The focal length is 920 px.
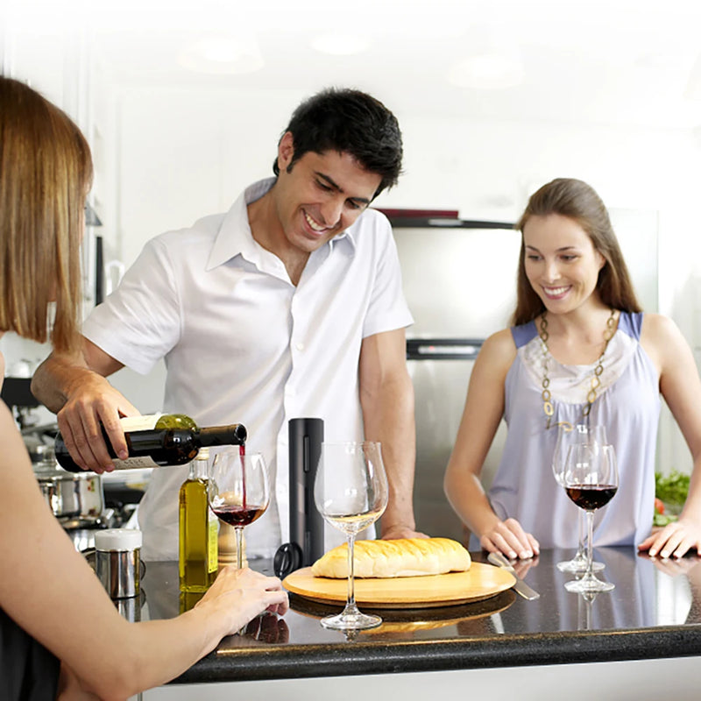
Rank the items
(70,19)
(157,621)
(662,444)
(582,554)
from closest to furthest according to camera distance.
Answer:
(157,621)
(582,554)
(70,19)
(662,444)

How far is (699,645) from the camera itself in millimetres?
1239

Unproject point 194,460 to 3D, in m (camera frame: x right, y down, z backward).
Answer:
(-0.24, 0.17, -1.44)

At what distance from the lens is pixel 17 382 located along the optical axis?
103 inches

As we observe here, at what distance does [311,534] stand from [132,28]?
2848 mm

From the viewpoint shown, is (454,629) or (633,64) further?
(633,64)

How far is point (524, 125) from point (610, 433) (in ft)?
7.87

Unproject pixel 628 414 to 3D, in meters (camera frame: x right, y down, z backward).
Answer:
(0.65, 0.15, -2.14)

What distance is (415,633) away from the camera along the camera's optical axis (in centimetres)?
120

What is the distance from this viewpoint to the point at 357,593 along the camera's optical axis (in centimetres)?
135

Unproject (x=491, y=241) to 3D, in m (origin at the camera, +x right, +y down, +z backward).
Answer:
(0.59, -0.46, -3.86)

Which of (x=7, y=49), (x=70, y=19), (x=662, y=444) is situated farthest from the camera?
(x=662, y=444)

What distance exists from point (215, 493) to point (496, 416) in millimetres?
1122

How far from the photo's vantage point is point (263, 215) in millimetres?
2094

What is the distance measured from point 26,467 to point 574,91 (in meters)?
3.78

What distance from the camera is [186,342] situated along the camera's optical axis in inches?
80.0

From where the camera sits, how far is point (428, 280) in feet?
12.5

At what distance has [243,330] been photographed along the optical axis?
1.99m

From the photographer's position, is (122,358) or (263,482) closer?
(263,482)

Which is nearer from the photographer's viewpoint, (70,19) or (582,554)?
(582,554)

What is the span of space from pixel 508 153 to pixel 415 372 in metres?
1.14

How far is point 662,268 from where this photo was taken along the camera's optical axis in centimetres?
428

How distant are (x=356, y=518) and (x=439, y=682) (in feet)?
0.79
